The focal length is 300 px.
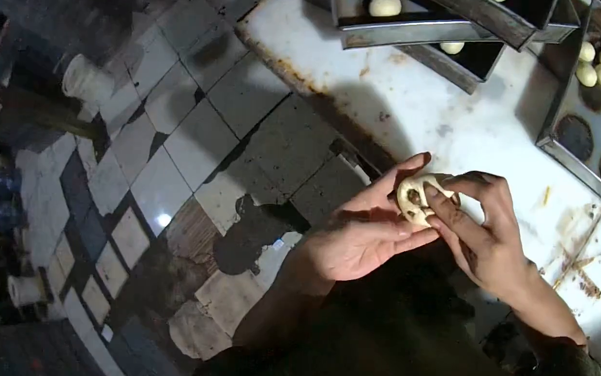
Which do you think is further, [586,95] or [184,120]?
[184,120]

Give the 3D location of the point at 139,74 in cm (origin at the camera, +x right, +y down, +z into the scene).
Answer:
(-115.7, -72.9, 177.6)

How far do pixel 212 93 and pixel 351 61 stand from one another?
4.173ft

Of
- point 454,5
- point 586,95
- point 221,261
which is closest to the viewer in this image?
point 454,5

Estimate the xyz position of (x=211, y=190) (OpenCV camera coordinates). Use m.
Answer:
(-0.468, 0.018, 1.536)

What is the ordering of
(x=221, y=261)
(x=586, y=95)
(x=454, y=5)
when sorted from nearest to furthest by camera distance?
(x=454, y=5) → (x=586, y=95) → (x=221, y=261)

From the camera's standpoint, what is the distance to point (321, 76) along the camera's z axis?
492 millimetres

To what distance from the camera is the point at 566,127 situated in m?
0.38

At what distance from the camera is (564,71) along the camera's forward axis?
15.23 inches

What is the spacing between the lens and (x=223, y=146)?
151.5 centimetres

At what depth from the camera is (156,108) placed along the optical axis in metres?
1.69

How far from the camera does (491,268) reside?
0.20 m

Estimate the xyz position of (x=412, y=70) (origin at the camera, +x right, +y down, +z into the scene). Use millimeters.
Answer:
(188, -199, 461)

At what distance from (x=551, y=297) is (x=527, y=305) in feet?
0.15

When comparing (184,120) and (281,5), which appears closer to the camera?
(281,5)

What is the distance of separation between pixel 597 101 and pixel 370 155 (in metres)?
0.48

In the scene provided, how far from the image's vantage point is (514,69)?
0.41m

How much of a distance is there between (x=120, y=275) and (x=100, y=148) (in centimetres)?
85.6

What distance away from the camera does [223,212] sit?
150.6 centimetres

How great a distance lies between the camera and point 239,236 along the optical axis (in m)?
1.49

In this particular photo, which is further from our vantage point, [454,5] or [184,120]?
[184,120]

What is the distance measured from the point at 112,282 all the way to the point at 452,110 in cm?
211.1

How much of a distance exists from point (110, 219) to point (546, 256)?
2.13 metres
